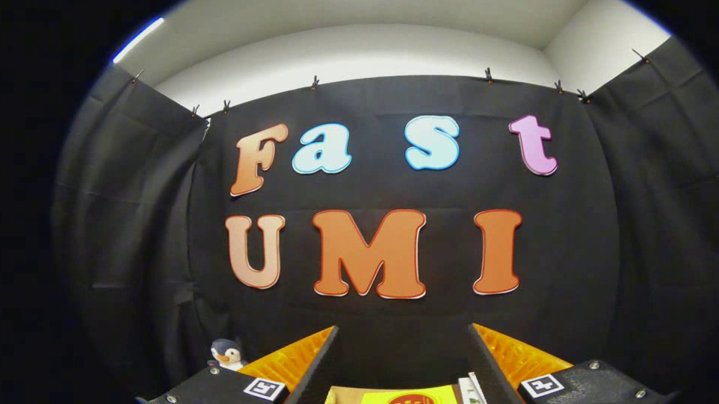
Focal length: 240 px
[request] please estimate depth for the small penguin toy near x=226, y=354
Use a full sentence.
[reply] Relative to the camera, the small penguin toy near x=226, y=354 sits at a depth of 20 in.
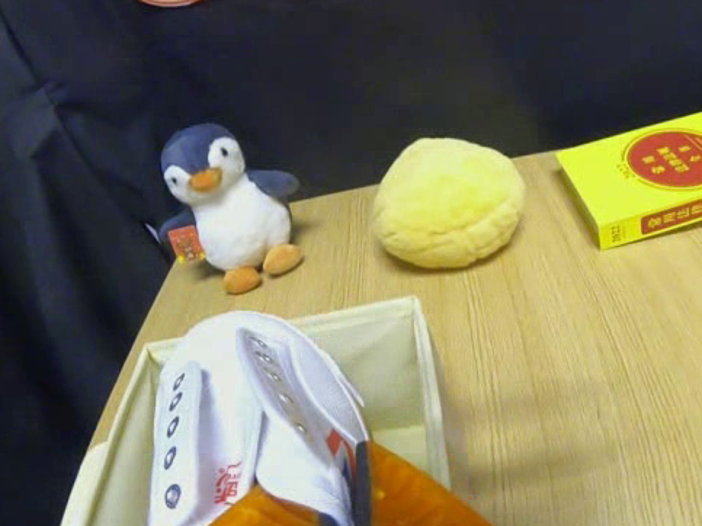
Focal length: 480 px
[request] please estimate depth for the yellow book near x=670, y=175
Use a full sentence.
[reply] Relative to the camera, the yellow book near x=670, y=175 sits at a depth of 18 in.
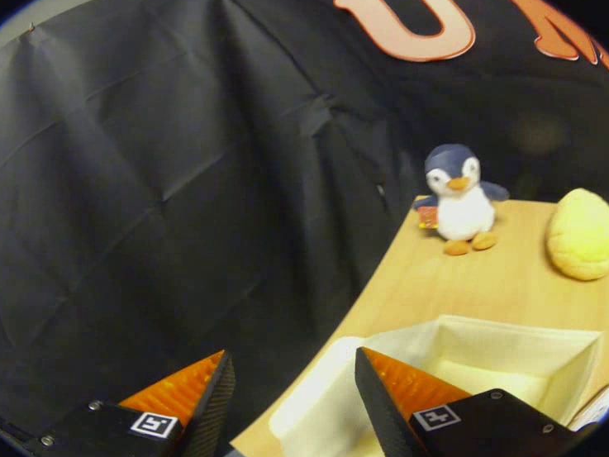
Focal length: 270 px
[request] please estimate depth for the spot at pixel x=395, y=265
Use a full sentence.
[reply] Relative to the camera, the spot at pixel x=395, y=265 sits at a depth of 22 in.
